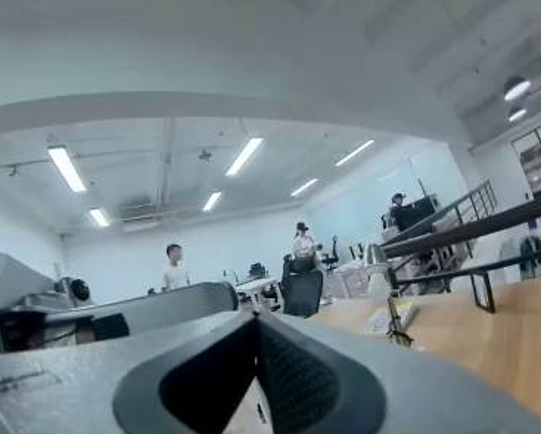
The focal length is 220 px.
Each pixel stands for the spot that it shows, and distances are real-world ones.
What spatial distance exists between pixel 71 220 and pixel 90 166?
2.685 metres

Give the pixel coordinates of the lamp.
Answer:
(388, 301)

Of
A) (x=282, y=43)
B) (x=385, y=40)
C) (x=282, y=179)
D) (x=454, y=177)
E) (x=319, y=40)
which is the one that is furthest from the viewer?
(x=282, y=179)

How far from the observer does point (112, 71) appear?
873 mm

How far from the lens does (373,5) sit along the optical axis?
6.827 feet

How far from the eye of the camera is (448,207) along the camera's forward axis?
2.678m

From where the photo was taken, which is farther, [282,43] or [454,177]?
[454,177]

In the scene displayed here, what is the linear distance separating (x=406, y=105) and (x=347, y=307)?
2925mm

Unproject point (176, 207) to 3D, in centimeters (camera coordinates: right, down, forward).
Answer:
(-258.6, -24.2, 578.2)

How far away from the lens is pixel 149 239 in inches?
220.23

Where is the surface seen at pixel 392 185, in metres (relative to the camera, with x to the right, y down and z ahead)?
(3.196, -0.790, 5.376)

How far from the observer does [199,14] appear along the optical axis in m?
1.268

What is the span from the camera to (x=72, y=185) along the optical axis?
8.123 ft

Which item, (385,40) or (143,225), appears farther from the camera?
(143,225)

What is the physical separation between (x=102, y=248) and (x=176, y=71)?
577.3 cm

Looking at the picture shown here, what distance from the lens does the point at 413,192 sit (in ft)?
16.436

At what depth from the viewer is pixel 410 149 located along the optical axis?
4.970 metres

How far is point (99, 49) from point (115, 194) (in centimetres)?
436.8
